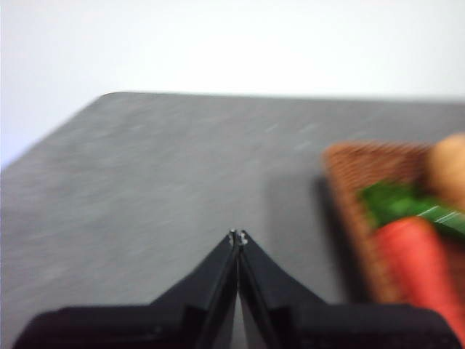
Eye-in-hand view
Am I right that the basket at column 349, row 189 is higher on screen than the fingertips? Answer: Yes.
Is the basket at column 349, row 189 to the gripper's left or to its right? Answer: Right.
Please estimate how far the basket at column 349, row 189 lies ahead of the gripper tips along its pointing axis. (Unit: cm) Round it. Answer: Roughly 17 centimeters.
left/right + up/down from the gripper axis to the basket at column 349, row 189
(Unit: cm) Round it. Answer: 10 centimeters to the right and 5 centimeters down.
